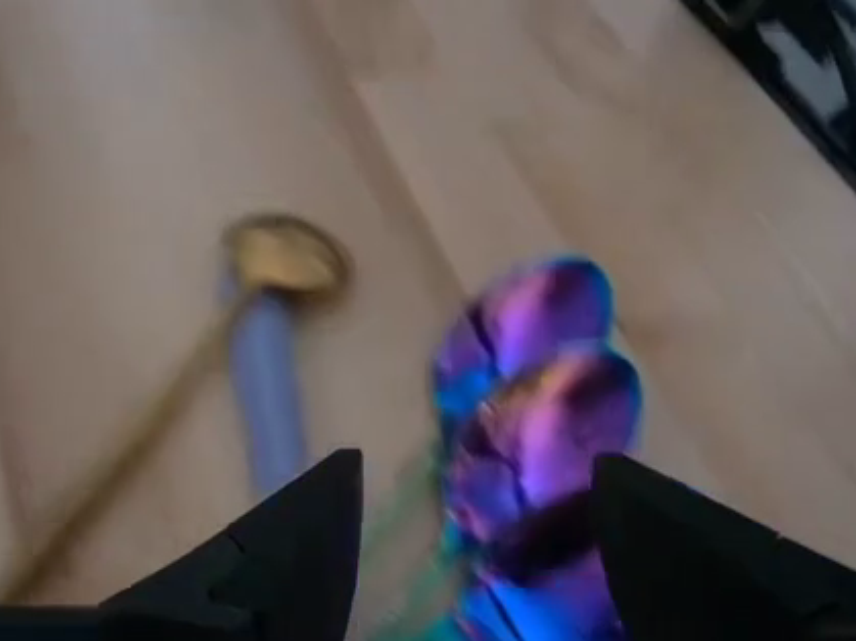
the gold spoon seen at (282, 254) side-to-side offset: Left: 0.056 m
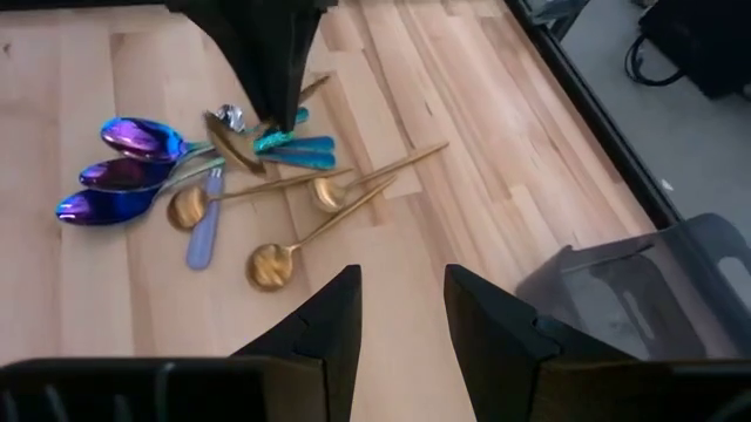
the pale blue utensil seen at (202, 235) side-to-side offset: Left: 0.157 m
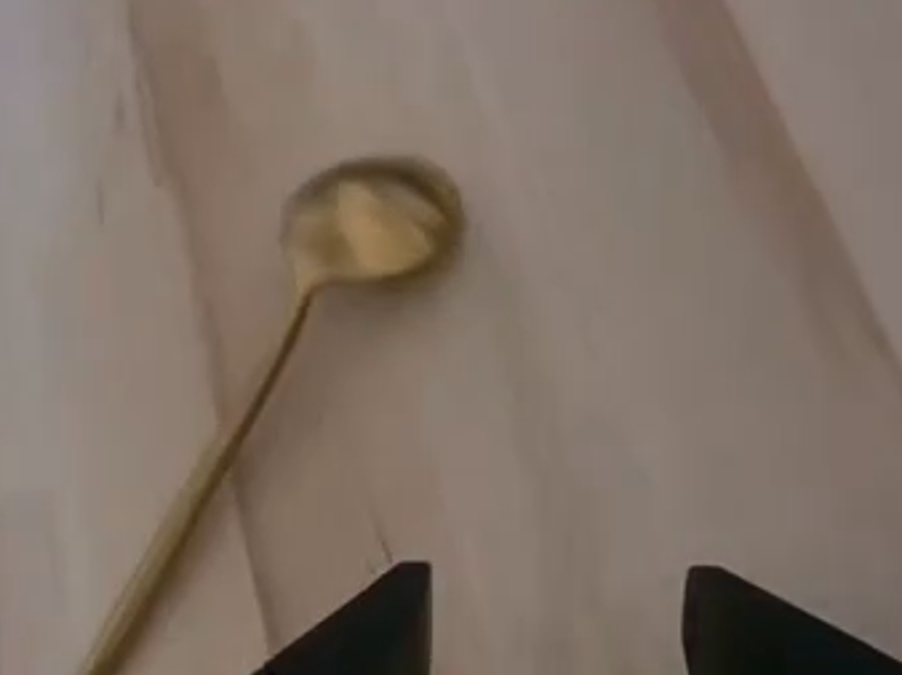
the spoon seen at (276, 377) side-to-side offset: Left: 0.060 m
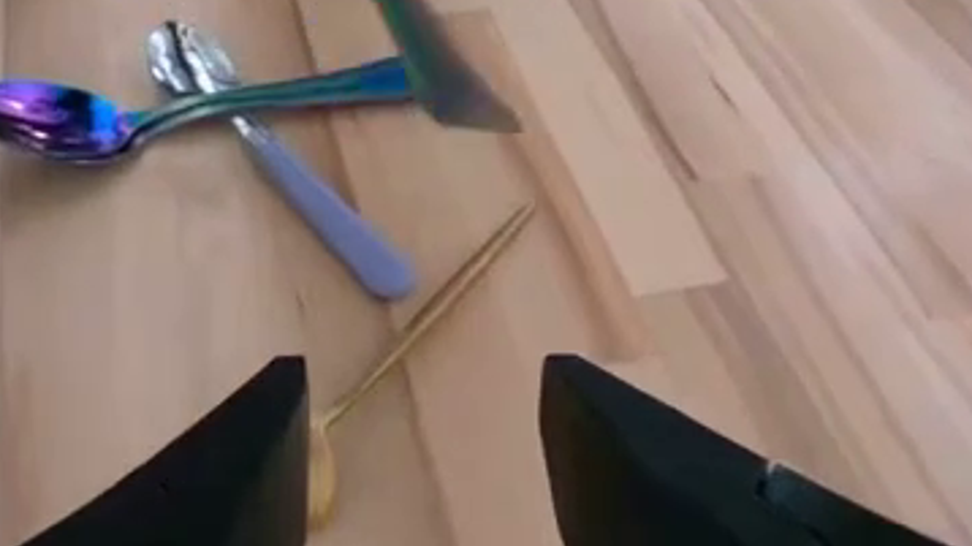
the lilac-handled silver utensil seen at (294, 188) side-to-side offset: Left: 0.036 m
